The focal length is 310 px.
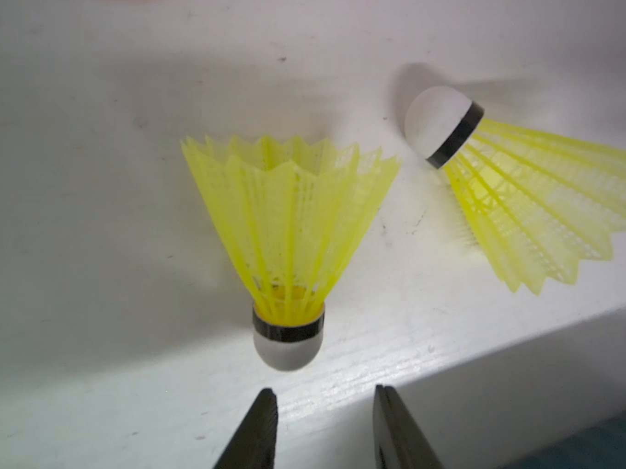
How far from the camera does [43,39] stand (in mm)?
102

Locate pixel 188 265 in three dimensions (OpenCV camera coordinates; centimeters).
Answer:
(-4.6, 1.1, 11.9)

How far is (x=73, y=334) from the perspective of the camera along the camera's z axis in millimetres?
113

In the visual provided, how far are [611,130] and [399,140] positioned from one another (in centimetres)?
12.3

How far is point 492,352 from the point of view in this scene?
0.492 feet

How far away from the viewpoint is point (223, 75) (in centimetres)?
11.2

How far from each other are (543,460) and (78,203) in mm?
240

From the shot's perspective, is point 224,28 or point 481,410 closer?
point 224,28

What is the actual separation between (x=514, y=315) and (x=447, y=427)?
0.202 feet

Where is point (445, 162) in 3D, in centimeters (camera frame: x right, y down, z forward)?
(5.0, -2.6, 11.4)

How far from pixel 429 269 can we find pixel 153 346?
0.116m

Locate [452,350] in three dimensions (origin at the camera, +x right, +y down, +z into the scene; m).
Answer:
(0.067, 0.052, 0.145)

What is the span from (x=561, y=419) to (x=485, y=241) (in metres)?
0.120

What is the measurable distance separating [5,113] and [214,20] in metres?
0.072

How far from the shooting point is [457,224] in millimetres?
138

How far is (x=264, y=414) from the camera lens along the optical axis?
0.270 feet

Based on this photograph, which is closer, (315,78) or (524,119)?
(315,78)

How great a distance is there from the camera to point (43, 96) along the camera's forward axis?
0.104 meters

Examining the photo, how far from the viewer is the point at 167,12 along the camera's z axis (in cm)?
10.7

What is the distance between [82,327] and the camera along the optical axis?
0.372ft

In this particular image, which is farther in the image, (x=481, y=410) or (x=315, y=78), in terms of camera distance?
(x=481, y=410)
